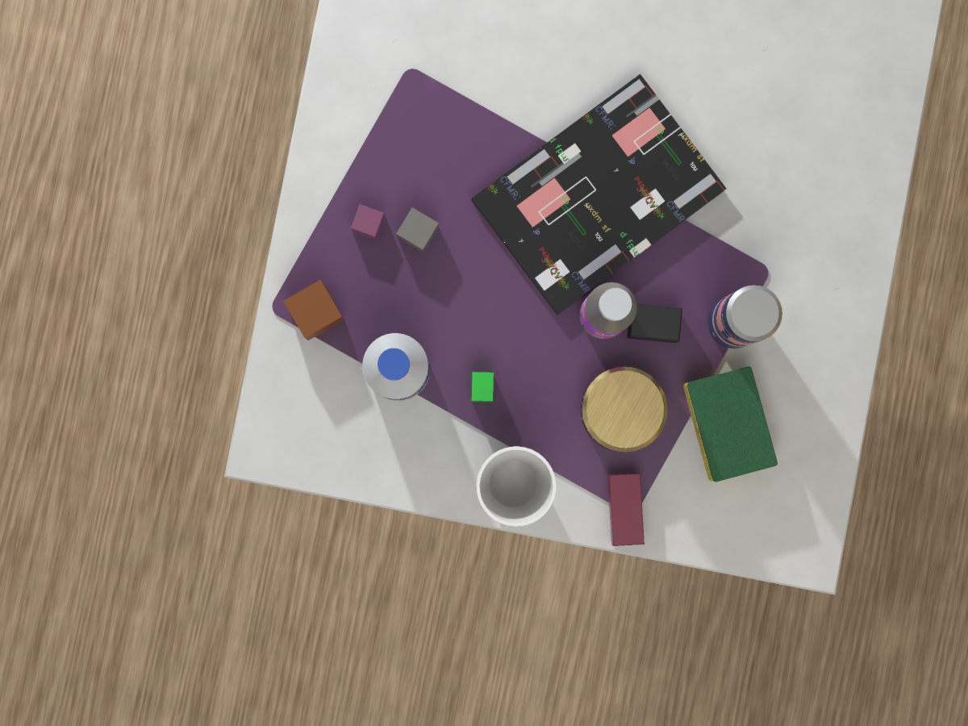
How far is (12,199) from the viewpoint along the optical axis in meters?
2.43

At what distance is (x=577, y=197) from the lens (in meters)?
1.76

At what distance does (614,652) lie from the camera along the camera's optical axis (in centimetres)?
241.0

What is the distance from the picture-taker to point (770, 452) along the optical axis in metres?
1.73

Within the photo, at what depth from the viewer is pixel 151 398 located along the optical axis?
2.42 meters

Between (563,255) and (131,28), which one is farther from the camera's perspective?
(131,28)

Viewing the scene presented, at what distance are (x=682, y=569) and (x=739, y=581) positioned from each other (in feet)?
0.26

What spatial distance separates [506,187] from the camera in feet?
5.77

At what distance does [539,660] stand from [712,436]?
0.78 m

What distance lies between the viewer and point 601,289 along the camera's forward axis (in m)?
1.66

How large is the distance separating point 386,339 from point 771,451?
40.0 centimetres

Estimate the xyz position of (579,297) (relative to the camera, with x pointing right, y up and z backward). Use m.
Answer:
(0.096, 0.066, -1.754)

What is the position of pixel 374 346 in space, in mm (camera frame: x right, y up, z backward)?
(-105, 16, -1663)

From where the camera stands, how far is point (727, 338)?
1694mm

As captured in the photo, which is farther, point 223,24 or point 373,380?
point 223,24

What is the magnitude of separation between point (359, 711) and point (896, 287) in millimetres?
953
